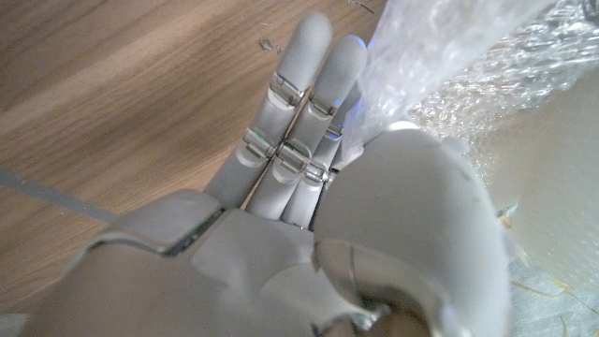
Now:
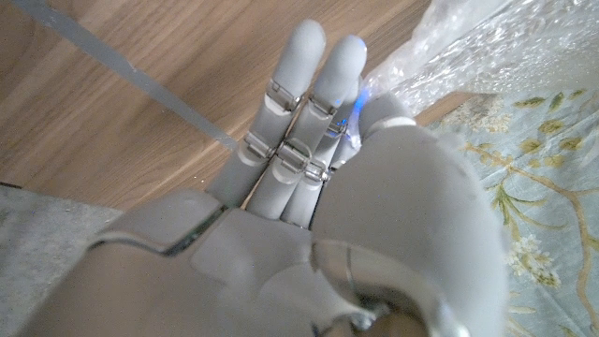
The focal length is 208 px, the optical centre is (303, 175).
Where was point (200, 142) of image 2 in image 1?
hidden
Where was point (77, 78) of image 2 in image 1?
out of view
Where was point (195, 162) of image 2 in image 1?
hidden
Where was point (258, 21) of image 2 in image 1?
[184, 137]
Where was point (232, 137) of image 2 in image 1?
hidden
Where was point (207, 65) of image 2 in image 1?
[123, 172]
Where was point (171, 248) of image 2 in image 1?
on the gripper
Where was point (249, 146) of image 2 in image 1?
moved
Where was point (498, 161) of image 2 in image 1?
hidden
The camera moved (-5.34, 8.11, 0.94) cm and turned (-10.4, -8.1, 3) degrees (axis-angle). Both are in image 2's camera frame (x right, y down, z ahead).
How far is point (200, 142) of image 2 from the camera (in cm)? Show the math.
Same point in image 1: hidden, so can't triangulate
Depth by eye ≈ 31.7 cm
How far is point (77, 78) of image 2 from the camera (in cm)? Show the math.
Same point in image 1: out of view, so can't triangulate
Depth by eye ≈ 20.4 cm
